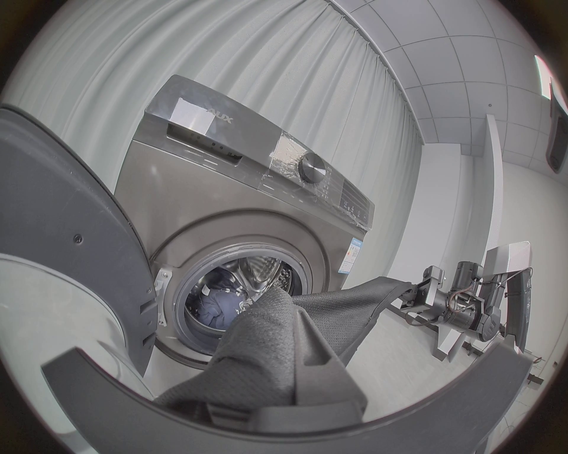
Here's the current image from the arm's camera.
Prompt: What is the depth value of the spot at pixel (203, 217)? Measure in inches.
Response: Somewhere near 8.8 in.

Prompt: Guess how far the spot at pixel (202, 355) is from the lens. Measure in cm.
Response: Somewhere near 28.0 cm.

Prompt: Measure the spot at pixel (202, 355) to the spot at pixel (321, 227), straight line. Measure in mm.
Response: 434 mm

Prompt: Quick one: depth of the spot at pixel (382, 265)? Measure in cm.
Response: That's 190.9 cm.

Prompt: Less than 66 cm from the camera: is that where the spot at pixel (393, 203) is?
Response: No

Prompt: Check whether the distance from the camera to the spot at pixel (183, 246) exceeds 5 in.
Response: Yes

